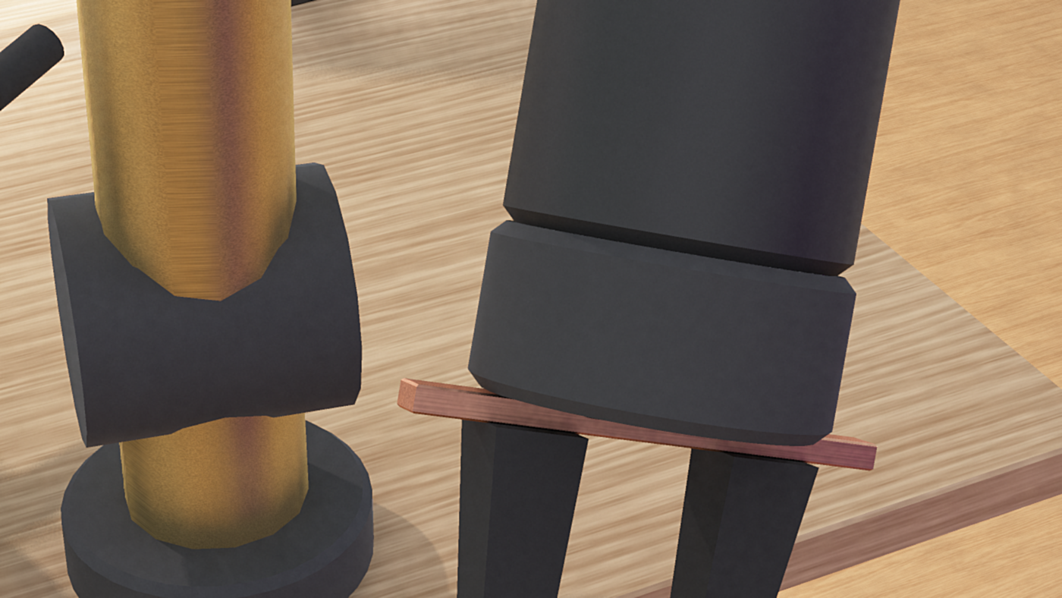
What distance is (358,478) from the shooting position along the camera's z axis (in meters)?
1.039

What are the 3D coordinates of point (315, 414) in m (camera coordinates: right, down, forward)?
(-0.105, 0.056, 1.138)

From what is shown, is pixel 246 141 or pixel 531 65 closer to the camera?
pixel 531 65

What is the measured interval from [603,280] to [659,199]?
1.9 cm

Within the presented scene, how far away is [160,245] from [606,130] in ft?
1.552

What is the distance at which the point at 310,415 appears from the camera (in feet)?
3.731

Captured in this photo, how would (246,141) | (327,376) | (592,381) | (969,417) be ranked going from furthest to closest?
(969,417) → (327,376) → (246,141) → (592,381)

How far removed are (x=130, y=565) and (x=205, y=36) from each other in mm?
253

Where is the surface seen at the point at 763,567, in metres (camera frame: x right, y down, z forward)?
(0.050, 0.057, 0.502)

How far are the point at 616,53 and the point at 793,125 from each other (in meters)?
0.038

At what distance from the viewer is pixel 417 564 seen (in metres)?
1.045

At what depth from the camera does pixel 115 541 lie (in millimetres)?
1000

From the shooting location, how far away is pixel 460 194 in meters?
1.314

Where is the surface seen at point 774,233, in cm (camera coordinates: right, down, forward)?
(4.8, -1.3, 46.3)

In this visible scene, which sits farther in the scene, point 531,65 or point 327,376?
point 327,376

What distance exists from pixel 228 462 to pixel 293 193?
119 mm

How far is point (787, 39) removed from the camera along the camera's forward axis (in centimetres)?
45.9

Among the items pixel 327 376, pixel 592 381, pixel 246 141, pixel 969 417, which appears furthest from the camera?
pixel 969 417

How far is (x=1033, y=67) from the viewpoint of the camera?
322.7 cm

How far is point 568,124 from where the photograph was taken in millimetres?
469

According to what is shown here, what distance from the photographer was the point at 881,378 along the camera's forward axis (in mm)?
1169

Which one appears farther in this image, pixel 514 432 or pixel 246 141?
pixel 246 141

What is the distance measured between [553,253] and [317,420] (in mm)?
679
